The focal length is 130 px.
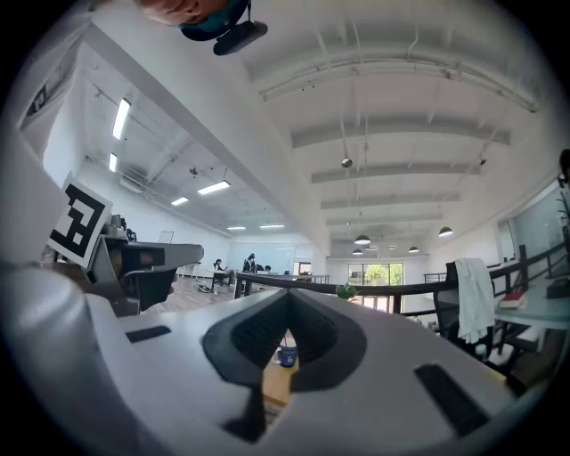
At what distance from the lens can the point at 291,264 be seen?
5.747 metres

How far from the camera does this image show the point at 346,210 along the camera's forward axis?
4.911 m

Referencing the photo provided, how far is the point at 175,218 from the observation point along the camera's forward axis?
16.345ft

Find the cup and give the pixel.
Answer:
[288,356]

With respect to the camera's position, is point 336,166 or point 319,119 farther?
point 336,166

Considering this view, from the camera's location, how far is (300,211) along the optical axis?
301.4cm

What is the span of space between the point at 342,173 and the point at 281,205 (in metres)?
2.274

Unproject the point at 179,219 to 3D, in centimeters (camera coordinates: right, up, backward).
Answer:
(-487.9, 26.2, -512.5)

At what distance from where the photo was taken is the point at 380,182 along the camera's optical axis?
11.123 feet

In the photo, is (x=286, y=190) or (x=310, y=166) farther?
(x=310, y=166)

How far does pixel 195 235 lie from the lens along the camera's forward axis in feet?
18.751

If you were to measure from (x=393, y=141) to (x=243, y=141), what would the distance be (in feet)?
9.536

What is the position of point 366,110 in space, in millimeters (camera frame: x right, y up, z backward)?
(1277, 1852, -1592)

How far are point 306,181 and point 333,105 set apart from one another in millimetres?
2008

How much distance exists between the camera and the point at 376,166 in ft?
9.683

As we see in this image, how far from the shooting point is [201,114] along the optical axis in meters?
0.838

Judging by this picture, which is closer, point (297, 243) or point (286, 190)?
point (286, 190)

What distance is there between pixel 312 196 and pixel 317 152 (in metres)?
1.453
